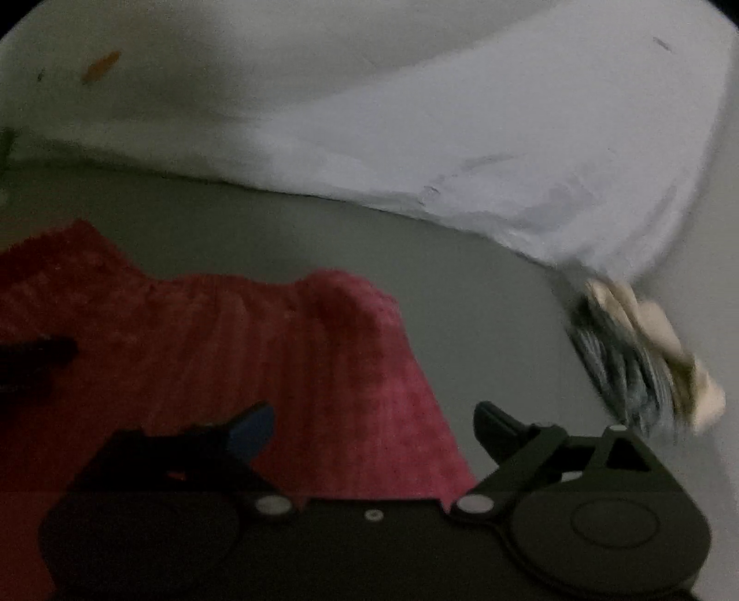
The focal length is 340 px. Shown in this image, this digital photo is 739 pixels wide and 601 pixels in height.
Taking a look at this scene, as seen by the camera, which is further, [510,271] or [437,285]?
[510,271]

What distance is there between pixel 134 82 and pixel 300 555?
489 millimetres

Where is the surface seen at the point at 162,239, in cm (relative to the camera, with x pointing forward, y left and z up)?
(29.0, 21.6, 8.6)

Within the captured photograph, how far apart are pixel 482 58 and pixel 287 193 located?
0.307 m

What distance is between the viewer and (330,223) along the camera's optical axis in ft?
1.337

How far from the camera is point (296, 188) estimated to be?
0.419 metres

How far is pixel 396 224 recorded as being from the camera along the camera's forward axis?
1.515 feet

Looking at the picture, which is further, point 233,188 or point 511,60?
point 233,188

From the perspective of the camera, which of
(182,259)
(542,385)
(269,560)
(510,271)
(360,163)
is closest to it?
(269,560)

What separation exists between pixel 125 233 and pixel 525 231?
55.7 centimetres

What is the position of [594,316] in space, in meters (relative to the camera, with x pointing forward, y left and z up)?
(0.398, -0.290, 0.011)

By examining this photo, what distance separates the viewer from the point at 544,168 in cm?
42.6

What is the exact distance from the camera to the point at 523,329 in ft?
1.300

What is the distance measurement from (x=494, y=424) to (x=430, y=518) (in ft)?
0.232

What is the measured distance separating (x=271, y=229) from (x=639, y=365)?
0.466m

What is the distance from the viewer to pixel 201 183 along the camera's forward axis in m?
0.381

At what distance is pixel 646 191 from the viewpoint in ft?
1.499

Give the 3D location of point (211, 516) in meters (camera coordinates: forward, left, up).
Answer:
(0.050, 0.030, -0.034)

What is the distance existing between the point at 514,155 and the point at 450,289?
0.219 meters

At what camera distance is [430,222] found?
0.500 meters

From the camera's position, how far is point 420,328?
12.99 inches

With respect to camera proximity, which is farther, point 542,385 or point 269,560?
point 542,385

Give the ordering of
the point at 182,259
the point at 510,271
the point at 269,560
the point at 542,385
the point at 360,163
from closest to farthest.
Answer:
the point at 269,560
the point at 182,259
the point at 542,385
the point at 360,163
the point at 510,271
